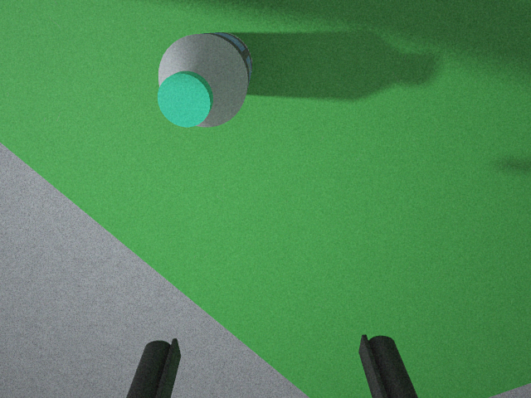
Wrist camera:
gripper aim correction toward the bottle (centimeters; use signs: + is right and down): -4.2, -9.3
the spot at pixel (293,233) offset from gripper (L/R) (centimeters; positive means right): 4.4
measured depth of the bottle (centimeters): 17.5
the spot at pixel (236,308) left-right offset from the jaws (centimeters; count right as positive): -5.1
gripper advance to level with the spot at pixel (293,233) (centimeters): 30.9
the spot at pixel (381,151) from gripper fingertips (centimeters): 34.7
